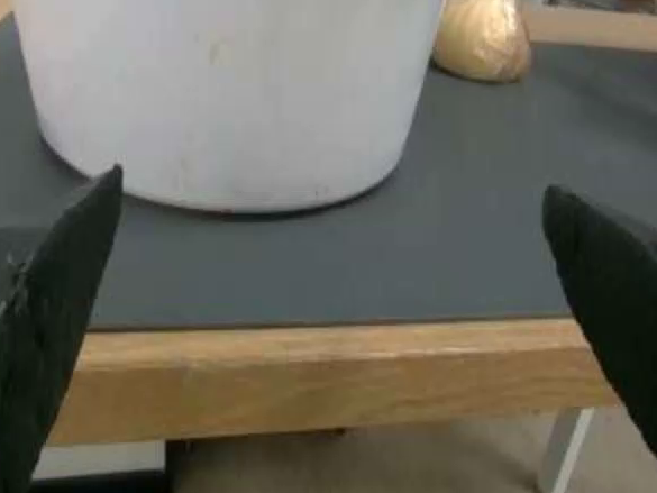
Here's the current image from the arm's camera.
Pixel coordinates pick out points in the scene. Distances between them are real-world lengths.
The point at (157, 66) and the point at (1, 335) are 12.8 centimeters apart.
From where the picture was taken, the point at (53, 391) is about 9.6 centimeters away.
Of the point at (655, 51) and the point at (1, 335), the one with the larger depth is the point at (655, 51).
